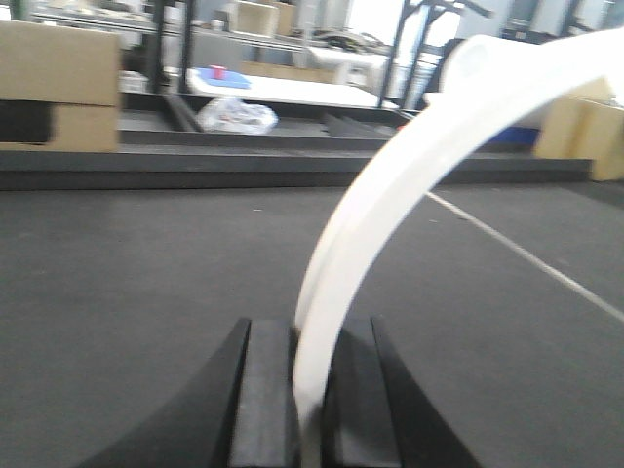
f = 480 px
What is the distance between the dark mat at (128, 283) and the point at (210, 434), measured point to point? Answer in cm. Round it. 66
Work out which of the point at (256, 229) and the dark mat at (128, 283) is closer to the camera. dark mat at (128, 283)
I want to know how far the white curved PVC pipe at (390, 186) is from the camera. Answer in cm. Round it. 10
